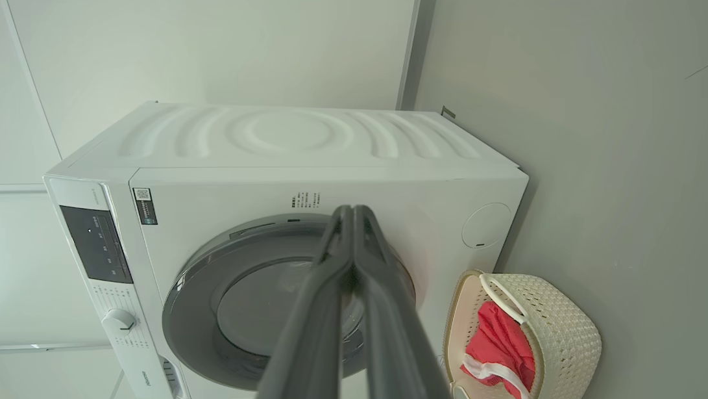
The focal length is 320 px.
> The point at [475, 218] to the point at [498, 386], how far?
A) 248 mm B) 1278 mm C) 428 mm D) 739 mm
A) 248 mm
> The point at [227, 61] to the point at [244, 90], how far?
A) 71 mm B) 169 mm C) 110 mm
A) 71 mm
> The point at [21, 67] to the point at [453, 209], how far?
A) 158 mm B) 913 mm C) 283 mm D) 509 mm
B) 913 mm
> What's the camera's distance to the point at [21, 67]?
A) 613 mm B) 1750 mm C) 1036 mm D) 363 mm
A) 613 mm
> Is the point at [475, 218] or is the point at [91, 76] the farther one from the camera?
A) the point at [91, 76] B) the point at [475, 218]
A) the point at [91, 76]
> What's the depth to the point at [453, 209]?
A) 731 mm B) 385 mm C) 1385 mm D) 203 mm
B) 385 mm
